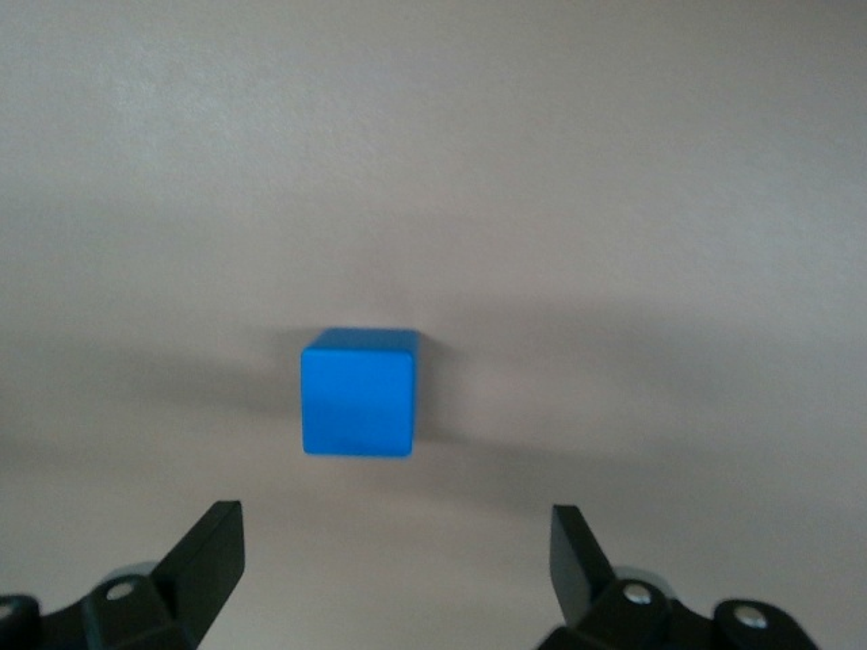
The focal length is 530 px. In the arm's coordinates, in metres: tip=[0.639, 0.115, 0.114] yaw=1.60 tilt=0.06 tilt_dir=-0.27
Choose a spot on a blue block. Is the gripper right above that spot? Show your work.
Blue block: at (356, 371)
Where the gripper would land: (413, 438)
Error right in the picture ≈ -0.023 m
Error up in the picture ≈ 0.031 m
Picture right, in the arm's axes = (cos(yaw), sin(yaw)) = (cos(1.60), sin(1.60)) = (-0.029, 1.000)
Picture up, in the arm's axes = (-sin(yaw), cos(yaw)) = (-1.000, -0.029)
Move = error right × picture right + error up × picture up = -0.023 × (-0.029, 1.000) + 0.031 × (-1.000, -0.029) = (-0.030, -0.024) m
Target = tip + move = (0.639, 0.115) + (-0.030, -0.024) = (0.609, 0.091) m
Distance to move = √((-0.030)² + (-0.024)²) = 0.038 m
Lined up (within 0.02 m)? 0.038 ≥ 0.02, so no
